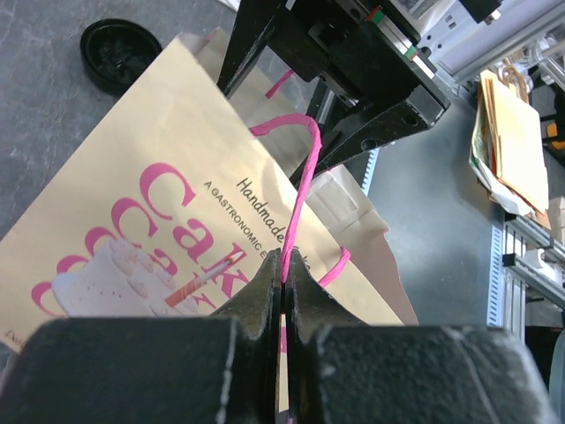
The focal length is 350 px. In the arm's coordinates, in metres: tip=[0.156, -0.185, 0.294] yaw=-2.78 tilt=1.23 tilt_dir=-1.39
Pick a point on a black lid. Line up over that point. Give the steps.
Black lid: pixel (118, 49)
Going straight down, the gripper lands at: (243, 271)
Offset right in the picture ~ -0.095 m
Offset up in the picture ~ 0.288 m
Picture right, in the arm's axes = (cos(yaw), sin(yaw)) = (cos(-2.78), sin(-2.78)) = (-0.935, -0.354)
Picture up, in the arm's axes = (-sin(yaw), cos(yaw)) = (0.354, -0.935)
Move = offset right * picture right + offset up * picture up = -0.095 * (-0.935, -0.354) + 0.288 * (0.354, -0.935) = (0.191, -0.236) m
Target = tip + move = (0.156, -0.185) + (0.191, -0.236) = (0.347, -0.421) m
Distance to move = sqrt(0.191**2 + (-0.236)**2) = 0.304 m
Lined up before moving (within 0.02 m)? 0.304 >= 0.02, so no
